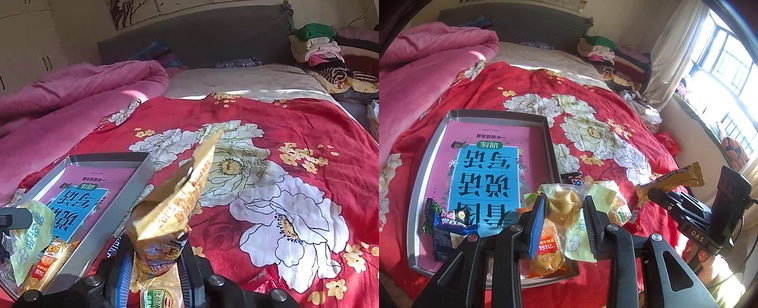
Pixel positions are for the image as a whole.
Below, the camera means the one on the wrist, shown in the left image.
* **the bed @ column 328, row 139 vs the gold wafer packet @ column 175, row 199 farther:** The bed
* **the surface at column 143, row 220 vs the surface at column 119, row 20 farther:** The surface at column 119, row 20
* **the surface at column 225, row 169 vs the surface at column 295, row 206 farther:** The surface at column 225, row 169
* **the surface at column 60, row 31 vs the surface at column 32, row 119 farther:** The surface at column 60, row 31
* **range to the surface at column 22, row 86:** 1834 millimetres
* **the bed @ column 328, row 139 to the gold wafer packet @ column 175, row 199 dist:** 396 millimetres
